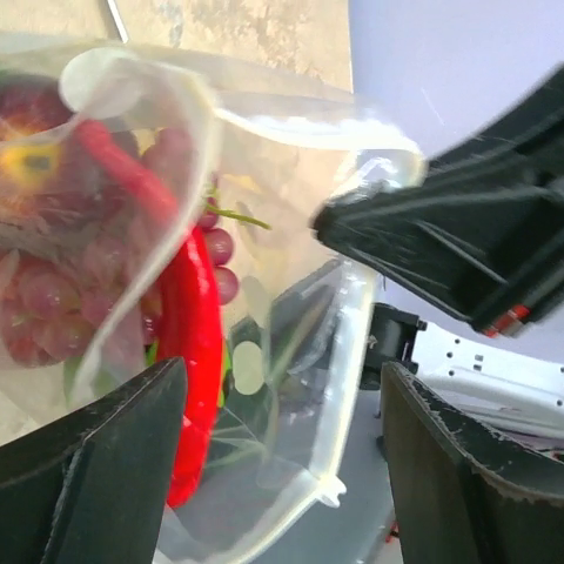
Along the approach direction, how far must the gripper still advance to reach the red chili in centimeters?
2.5 centimetres
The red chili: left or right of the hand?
left
